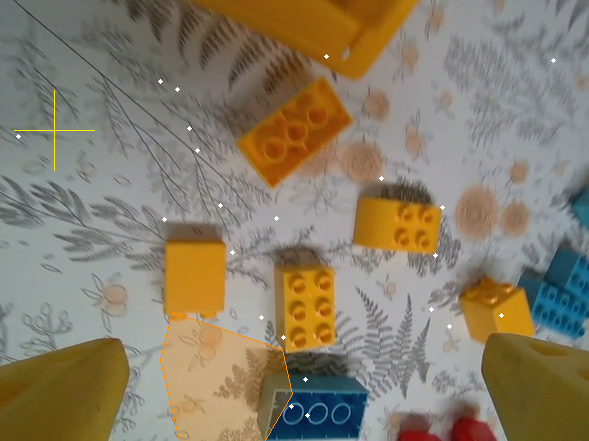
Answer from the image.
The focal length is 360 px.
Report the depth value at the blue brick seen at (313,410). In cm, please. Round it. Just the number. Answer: 22
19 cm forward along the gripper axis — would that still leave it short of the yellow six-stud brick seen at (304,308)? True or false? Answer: false
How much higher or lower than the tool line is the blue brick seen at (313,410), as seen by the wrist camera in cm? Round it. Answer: down 13
